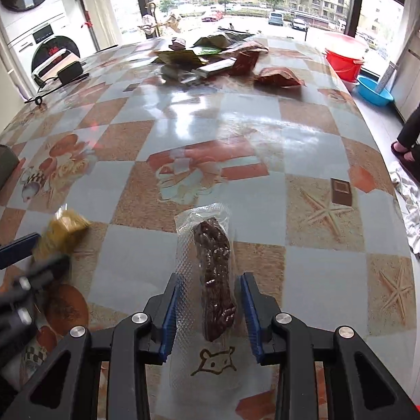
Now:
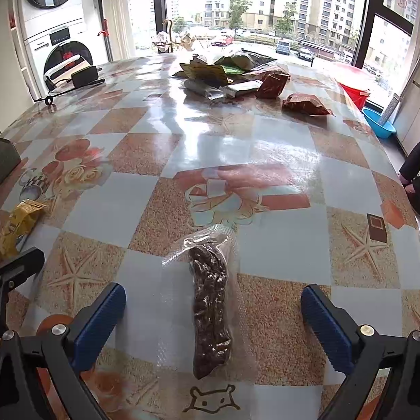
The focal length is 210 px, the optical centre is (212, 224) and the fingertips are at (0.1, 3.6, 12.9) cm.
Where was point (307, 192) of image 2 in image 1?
[267, 161]
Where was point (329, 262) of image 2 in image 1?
[284, 225]
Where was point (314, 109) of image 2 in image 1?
[284, 81]
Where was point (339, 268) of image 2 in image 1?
[295, 230]
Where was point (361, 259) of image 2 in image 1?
[321, 222]
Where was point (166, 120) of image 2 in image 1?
[143, 108]
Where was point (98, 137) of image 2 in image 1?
[85, 131]
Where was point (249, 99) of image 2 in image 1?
[222, 78]
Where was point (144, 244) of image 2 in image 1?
[122, 218]
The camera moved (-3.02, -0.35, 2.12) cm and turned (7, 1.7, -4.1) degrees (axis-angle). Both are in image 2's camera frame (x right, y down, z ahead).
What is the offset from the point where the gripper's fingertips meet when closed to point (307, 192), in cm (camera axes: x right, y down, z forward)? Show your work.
Match in image 1: (267, 161)
Lens distortion: too large to triangulate
Estimated depth ≈ 15.0 cm
Right of the camera ≈ 7.4 cm
Down from the camera ≈ -2.5 cm
Offset = (right, down, depth) - fingertips = (7.4, -2.5, 15.0) - (0.1, 3.6, 12.9) = (7.3, -6.1, 2.1) cm
Would closing now pinch that exact spot? no
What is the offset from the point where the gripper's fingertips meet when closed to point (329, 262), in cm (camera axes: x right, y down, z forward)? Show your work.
Match in image 1: (284, 225)
Lens distortion: too large to triangulate
Estimated depth ≈ 11.9 cm
Right of the camera ≈ 7.6 cm
Down from the camera ≈ 2.5 cm
Offset = (right, down, depth) - fingertips = (7.6, 2.5, 11.9) - (0.1, 3.6, 12.9) = (7.5, -1.1, -1.0) cm
Would closing now pinch that exact spot? no
